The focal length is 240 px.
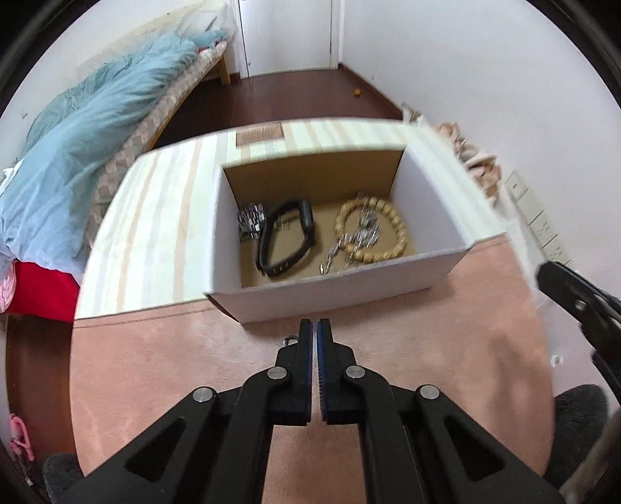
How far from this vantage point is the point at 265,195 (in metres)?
0.222

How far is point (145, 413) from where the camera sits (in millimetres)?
144

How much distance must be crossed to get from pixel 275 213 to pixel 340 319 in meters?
0.114

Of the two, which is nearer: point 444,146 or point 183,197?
point 183,197

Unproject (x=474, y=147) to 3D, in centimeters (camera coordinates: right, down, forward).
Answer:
(59.3, -42.5, 64.7)

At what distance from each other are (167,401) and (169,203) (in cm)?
23.3

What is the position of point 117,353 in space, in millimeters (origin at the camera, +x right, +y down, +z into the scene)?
(-198, 92, 169)

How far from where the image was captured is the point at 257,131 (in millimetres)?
333

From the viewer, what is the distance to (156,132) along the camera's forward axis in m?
0.487

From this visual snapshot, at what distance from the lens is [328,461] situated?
13.5cm

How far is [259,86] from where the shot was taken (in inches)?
59.24

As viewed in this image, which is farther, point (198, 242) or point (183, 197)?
point (183, 197)

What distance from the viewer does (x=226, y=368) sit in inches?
6.75

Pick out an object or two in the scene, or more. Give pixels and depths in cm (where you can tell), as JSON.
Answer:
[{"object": "bead bracelet", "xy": [401, 234]}, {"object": "white box", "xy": [338, 295], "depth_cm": 16.4}, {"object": "black band", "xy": [287, 240]}]

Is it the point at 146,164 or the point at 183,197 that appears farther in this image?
the point at 146,164

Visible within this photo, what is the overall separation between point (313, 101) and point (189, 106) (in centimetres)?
100.5

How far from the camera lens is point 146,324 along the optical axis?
0.187 meters

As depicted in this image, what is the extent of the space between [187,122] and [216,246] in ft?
5.435
